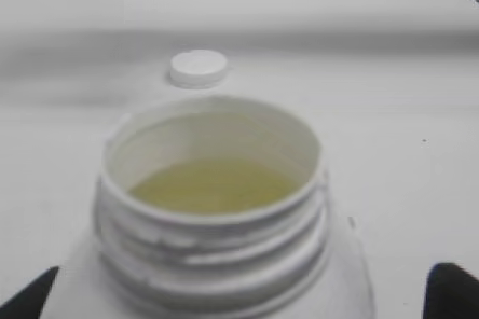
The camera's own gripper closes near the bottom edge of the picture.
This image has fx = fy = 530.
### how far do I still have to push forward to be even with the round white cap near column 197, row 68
26 centimeters from the fingertips.

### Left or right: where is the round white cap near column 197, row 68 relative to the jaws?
Should be left.

